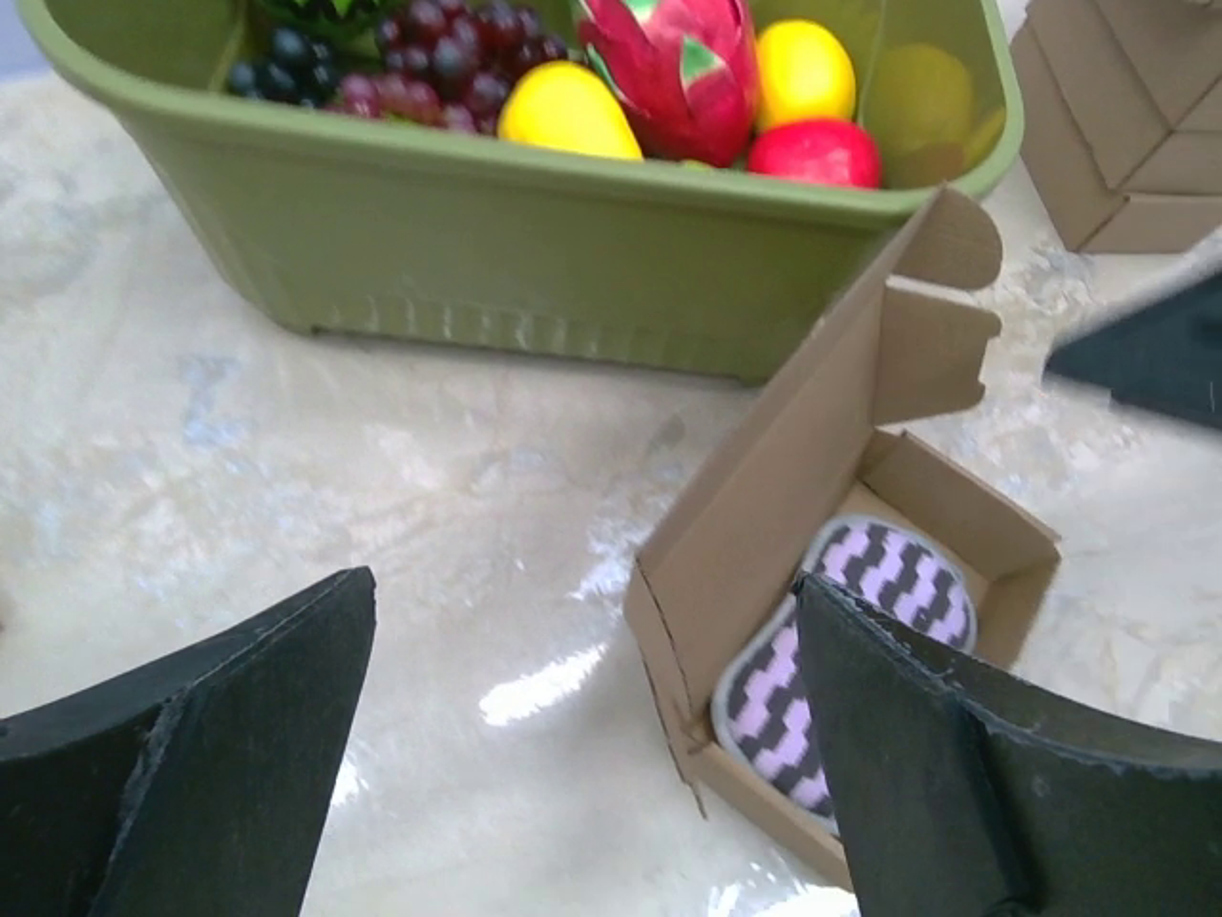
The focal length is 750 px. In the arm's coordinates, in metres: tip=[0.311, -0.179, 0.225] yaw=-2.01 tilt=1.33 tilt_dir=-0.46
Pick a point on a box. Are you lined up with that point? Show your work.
Box: at (892, 354)
Spot straight below the gripper: (551, 737)
Error right in the picture ~ 0.136 m
Error up in the picture ~ 0.145 m
Picture right, in the arm's axes = (cos(yaw), sin(yaw)) = (cos(-2.01), sin(-2.01)) = (-0.425, -0.905)
Picture up, in the arm's axes = (-sin(yaw), cos(yaw)) = (0.905, -0.425)
Move = error right * picture right + error up * picture up = 0.136 * (-0.425, -0.905) + 0.145 * (0.905, -0.425) = (0.073, -0.185) m
Target = tip + move = (0.311, -0.179) + (0.073, -0.185) = (0.384, -0.364) m
Distance to move = sqrt(0.073**2 + (-0.185)**2) = 0.199 m
Lined up (within 0.02 m)? 0.199 >= 0.02, so no
